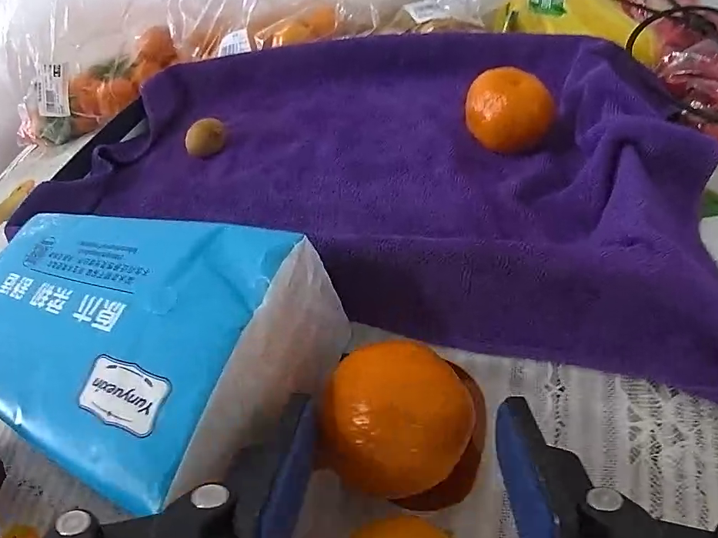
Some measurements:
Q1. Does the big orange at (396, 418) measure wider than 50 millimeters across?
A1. nope

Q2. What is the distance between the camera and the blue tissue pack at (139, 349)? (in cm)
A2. 10.3 centimeters

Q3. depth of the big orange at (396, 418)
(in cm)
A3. 10.7 centimeters

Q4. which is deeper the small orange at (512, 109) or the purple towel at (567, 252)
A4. the small orange

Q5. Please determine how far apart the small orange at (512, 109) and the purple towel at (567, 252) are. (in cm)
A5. 10.0 centimeters

